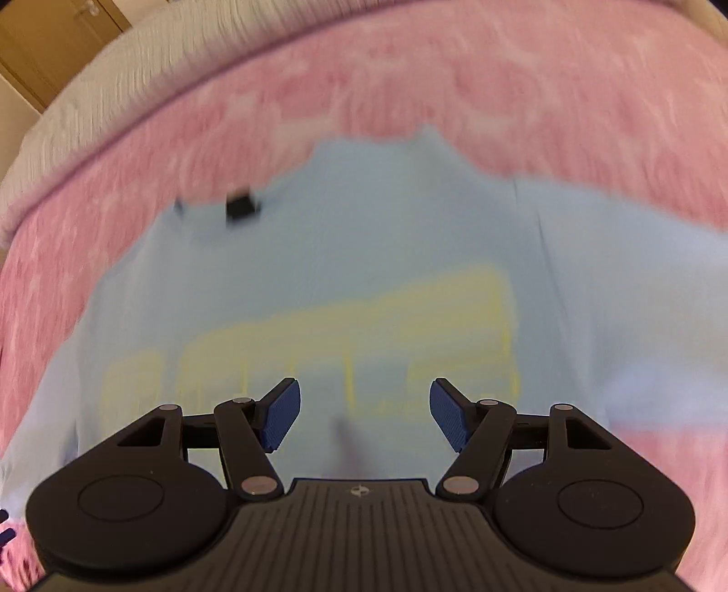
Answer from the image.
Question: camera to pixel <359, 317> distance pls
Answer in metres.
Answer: 0.231

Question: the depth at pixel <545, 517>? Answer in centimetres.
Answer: 4.5

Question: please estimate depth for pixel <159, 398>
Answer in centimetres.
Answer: 24.2

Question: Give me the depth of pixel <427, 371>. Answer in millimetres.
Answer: 202

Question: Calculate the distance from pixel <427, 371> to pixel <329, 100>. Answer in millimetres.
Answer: 319

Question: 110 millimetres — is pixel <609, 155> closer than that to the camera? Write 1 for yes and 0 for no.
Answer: 0

